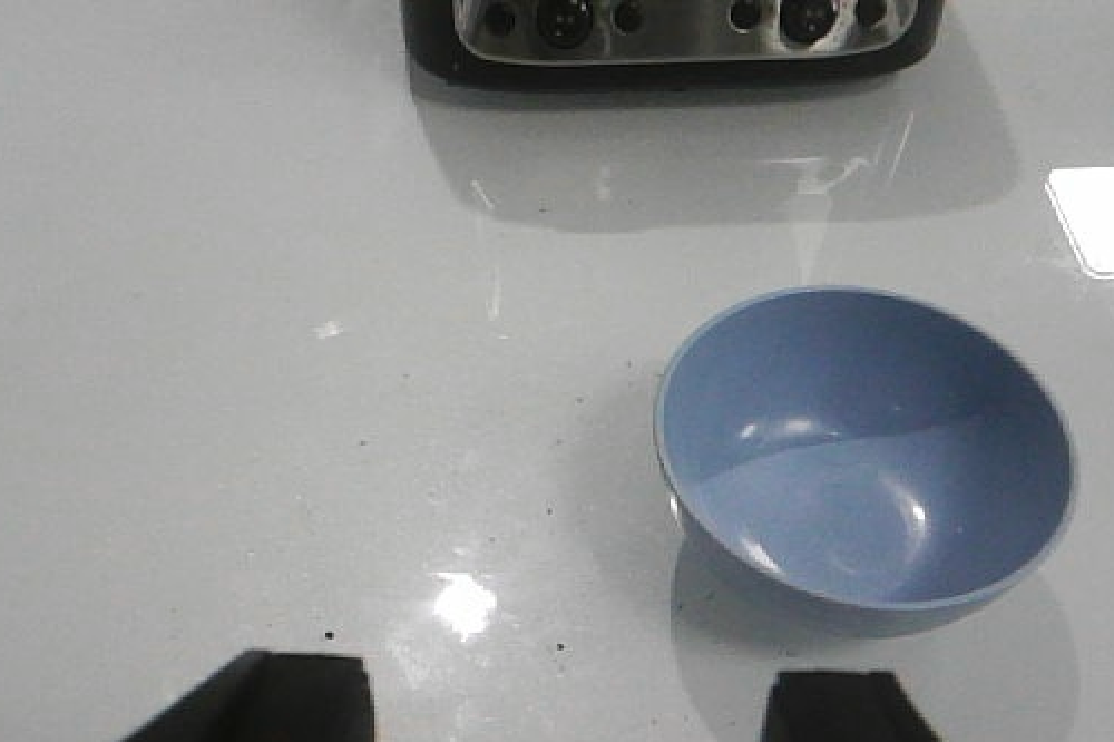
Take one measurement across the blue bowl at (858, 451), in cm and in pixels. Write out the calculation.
True span ≈ 13.3 cm
Edges: (680, 347), (1040, 558)
Apparent span = √((1040 − 680)² + (558 − 347)²) = 417 px
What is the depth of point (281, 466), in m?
0.412
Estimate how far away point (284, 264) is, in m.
0.480
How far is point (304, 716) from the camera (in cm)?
10.3
